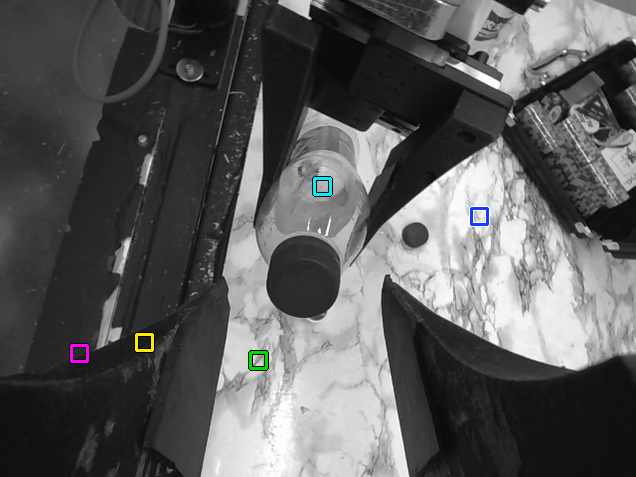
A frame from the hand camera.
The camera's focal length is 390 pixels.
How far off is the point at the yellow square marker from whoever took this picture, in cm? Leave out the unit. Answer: 9.0
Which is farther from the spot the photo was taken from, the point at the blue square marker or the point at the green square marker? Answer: point at the blue square marker
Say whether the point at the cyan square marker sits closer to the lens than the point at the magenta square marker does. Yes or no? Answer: Yes.
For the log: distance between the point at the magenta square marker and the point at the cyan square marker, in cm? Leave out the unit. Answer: 32.0
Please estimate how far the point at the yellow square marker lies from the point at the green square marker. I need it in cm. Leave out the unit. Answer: 33.3
